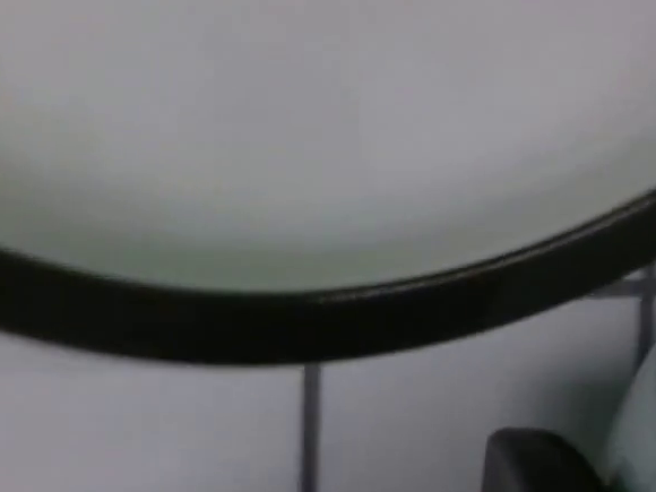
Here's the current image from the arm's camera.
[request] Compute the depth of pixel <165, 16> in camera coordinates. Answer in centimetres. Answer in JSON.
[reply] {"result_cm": 11.4}
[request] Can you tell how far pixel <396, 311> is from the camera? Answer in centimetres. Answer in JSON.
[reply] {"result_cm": 11.1}
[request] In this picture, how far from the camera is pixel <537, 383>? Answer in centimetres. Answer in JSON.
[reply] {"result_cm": 14.3}
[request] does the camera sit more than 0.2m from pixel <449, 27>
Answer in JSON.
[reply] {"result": false}
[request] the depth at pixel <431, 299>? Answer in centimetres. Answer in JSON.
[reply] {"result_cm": 11.1}
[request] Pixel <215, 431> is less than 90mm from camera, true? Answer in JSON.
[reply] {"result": false}
